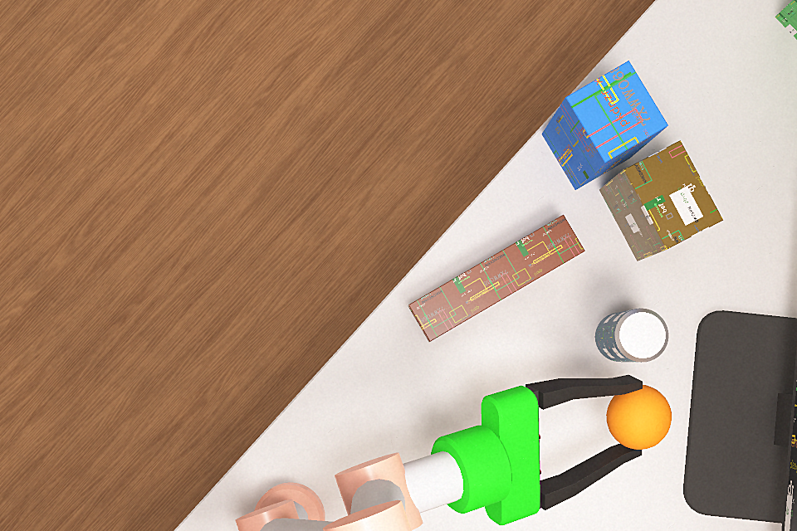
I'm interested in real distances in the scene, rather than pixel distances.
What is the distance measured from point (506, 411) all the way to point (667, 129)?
0.461 m

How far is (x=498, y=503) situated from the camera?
3.674 ft

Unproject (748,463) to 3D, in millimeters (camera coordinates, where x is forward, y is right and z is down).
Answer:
(1365, 374, 212)

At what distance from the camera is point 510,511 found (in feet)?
3.674

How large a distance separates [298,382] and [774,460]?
3.055 feet

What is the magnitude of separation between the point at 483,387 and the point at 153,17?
3.506ft

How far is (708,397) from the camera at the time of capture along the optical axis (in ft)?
4.495

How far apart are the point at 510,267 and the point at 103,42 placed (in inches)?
42.22

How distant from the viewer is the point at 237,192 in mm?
2126

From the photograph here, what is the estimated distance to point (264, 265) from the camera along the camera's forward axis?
2.117 metres

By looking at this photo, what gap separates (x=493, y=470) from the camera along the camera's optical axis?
1.077 metres

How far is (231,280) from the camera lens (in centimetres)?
211.6

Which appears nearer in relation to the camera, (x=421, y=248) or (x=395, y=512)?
(x=395, y=512)

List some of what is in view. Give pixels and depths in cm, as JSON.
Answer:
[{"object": "can", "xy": [632, 336], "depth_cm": 125.1}]

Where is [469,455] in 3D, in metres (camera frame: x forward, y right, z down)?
(1.073, 0.060, 0.159)

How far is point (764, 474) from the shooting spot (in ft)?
4.476

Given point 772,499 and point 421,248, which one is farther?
point 421,248

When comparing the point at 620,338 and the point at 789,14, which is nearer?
the point at 620,338
